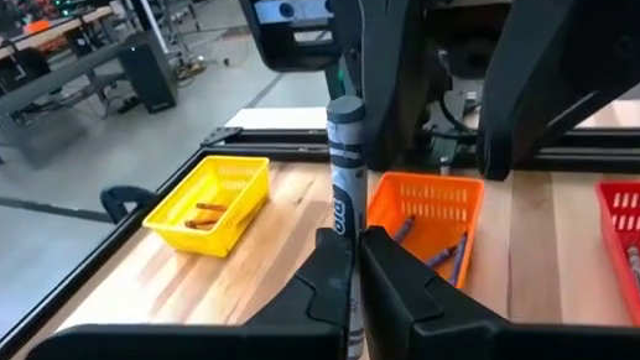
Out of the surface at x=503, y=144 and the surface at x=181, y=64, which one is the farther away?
the surface at x=181, y=64
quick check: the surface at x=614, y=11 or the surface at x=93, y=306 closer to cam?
the surface at x=614, y=11
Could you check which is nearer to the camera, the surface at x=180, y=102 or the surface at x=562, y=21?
the surface at x=562, y=21
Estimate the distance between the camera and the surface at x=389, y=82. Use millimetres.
90 mm
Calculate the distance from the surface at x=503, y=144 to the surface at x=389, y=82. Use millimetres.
28 mm
